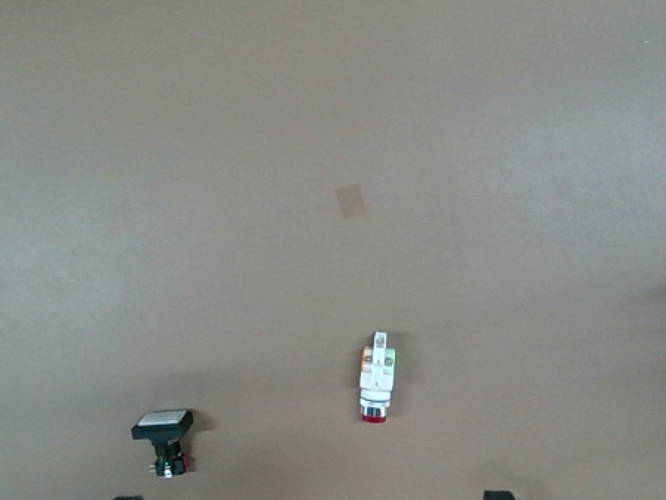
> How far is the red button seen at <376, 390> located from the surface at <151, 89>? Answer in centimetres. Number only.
36
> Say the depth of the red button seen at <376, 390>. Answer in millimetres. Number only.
509
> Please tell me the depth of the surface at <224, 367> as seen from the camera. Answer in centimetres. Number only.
56
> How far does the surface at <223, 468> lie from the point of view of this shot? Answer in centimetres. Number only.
55
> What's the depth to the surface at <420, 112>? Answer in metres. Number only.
0.54
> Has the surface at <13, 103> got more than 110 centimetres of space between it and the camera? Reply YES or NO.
NO
